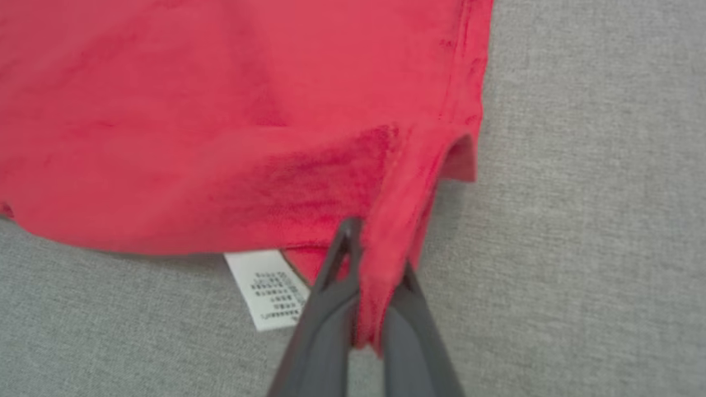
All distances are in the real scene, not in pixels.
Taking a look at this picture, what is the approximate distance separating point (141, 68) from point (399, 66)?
151 millimetres

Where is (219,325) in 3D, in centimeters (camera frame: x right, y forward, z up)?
(-5.4, 16.5, -5.2)

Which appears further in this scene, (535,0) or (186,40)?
(186,40)

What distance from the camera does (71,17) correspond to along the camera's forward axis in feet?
0.901

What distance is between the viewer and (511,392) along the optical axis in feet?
0.438

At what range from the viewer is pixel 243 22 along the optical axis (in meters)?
0.230

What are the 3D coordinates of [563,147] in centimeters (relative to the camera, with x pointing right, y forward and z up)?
(8.9, 16.7, 2.2)

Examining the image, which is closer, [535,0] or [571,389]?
[571,389]

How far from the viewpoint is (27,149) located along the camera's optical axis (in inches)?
8.80

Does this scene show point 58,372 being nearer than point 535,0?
Yes

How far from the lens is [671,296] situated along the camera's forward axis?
0.443ft

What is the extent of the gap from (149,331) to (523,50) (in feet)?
0.702

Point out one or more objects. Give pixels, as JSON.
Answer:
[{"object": "white care label", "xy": [268, 289]}]

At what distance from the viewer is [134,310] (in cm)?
17.6

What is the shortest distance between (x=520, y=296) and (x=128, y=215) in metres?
0.174

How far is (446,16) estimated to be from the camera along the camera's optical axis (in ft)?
0.678

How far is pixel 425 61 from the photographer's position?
0.198 meters

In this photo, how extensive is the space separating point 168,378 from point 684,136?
234 millimetres
